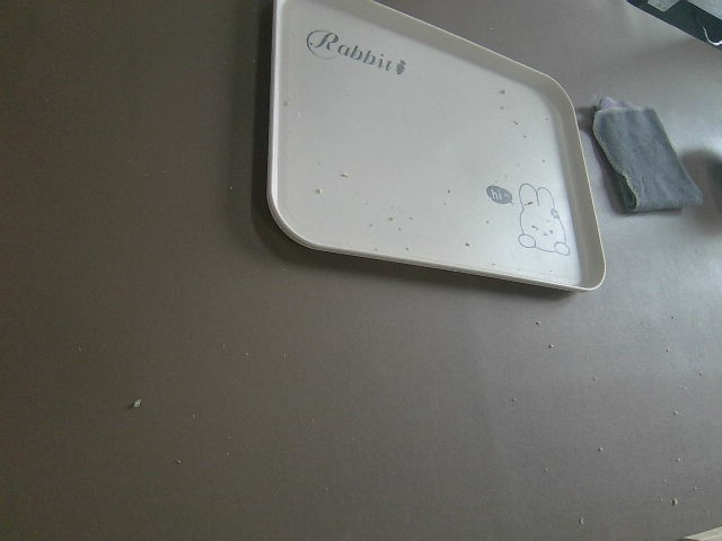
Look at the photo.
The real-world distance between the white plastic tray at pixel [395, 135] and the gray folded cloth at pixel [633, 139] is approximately 31.1 cm.
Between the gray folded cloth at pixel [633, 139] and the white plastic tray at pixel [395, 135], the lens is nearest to the white plastic tray.
